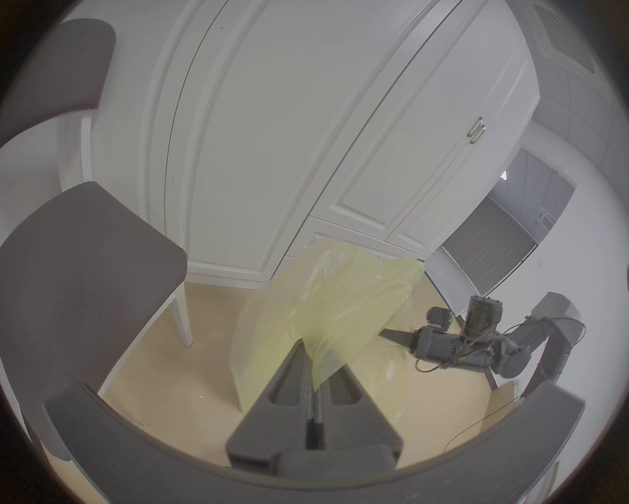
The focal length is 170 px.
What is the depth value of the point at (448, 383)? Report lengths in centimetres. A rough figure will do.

85

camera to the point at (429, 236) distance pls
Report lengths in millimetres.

822

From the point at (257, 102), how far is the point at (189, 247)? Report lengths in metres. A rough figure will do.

0.46

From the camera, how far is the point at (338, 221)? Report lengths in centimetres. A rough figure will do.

57

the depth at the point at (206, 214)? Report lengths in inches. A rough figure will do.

16

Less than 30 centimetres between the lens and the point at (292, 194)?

no

